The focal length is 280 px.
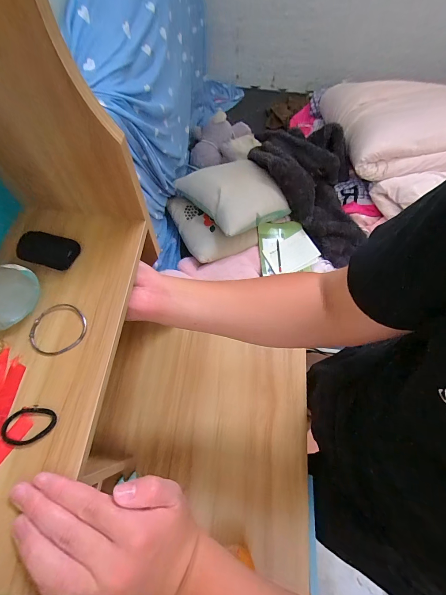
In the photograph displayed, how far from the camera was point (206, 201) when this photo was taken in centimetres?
100.6

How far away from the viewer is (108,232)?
357 millimetres

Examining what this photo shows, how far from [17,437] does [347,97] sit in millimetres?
1581

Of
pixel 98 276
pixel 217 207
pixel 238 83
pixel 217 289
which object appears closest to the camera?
pixel 98 276

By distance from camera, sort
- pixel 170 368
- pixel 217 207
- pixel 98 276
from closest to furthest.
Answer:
pixel 98 276
pixel 170 368
pixel 217 207

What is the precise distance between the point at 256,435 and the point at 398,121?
4.094ft

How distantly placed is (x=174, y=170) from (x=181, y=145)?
0.10 meters

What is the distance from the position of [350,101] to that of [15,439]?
1558 mm

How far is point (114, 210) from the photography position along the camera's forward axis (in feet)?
1.16

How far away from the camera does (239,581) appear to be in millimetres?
251

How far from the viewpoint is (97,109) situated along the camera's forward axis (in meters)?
0.25

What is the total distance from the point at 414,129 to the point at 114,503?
1408 millimetres

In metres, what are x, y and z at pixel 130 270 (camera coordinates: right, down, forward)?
(-0.115, -0.033, 0.352)

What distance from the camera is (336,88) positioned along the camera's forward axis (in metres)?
1.30

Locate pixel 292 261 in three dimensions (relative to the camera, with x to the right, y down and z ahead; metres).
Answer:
(0.271, -0.140, 1.115)

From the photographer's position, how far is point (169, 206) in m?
1.14

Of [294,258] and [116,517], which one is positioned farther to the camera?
[294,258]

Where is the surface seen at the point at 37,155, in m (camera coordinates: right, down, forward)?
(-0.197, -0.150, 0.301)

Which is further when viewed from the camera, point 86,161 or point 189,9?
point 189,9

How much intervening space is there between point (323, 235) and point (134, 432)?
922 mm

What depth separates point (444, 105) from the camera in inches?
42.15

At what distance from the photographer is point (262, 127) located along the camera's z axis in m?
1.63

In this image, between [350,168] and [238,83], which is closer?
[350,168]
